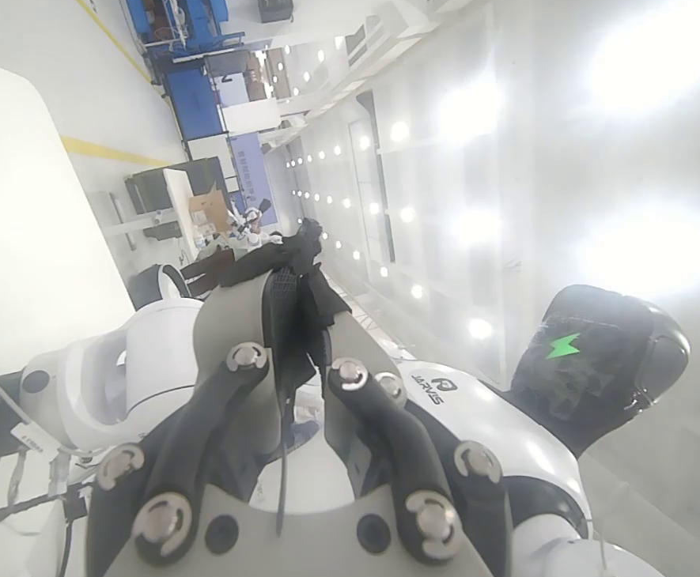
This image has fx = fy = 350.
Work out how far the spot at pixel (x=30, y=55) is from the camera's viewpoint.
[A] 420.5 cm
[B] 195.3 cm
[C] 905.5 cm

B

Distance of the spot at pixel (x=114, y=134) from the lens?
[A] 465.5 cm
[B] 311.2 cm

B

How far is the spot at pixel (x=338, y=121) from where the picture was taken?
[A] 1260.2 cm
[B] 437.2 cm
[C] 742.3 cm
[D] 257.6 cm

C

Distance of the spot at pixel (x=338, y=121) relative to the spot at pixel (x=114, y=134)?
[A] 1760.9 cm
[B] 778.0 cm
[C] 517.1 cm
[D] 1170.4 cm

C

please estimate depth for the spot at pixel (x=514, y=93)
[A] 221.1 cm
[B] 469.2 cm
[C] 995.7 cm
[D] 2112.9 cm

B

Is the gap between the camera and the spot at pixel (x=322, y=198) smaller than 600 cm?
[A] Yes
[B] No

B

